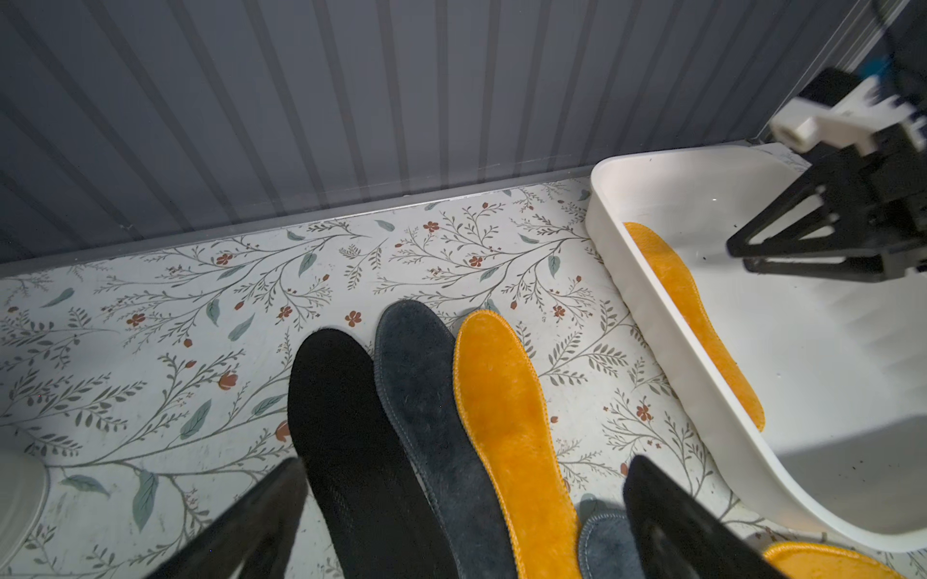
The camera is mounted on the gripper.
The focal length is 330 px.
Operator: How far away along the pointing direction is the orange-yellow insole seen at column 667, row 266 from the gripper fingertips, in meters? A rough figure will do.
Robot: Something like 0.26 meters.
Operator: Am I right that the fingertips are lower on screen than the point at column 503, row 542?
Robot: No.
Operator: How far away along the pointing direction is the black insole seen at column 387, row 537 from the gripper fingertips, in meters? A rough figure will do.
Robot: Something like 0.07 meters.
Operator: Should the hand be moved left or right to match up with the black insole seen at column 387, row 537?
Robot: Left for the black insole seen at column 387, row 537.
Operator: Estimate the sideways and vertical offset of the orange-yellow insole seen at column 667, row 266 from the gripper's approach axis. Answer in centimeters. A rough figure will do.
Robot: Move the gripper 22 centimeters to the right and 5 centimeters down.
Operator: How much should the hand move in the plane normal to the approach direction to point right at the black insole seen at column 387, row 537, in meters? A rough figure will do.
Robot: The in-plane displacement from the gripper axis to the black insole seen at column 387, row 537 amounts to 0.05 meters to the left and 0.16 meters down.
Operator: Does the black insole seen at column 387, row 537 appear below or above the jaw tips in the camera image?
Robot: The black insole seen at column 387, row 537 appears below the jaw tips in the camera image.
